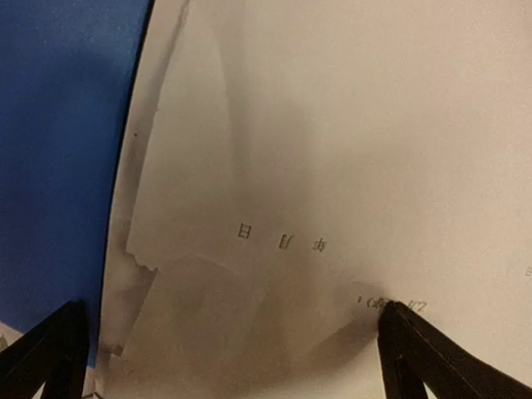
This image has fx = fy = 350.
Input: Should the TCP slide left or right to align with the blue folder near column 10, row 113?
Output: left
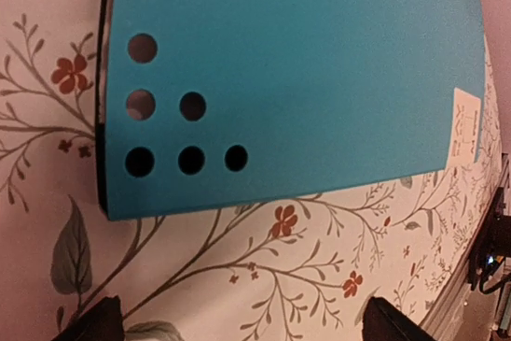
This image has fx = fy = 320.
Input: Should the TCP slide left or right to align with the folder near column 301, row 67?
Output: right
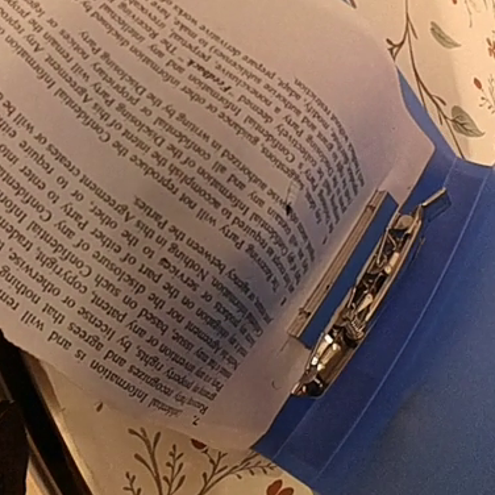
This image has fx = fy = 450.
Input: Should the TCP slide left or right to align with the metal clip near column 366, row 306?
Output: right
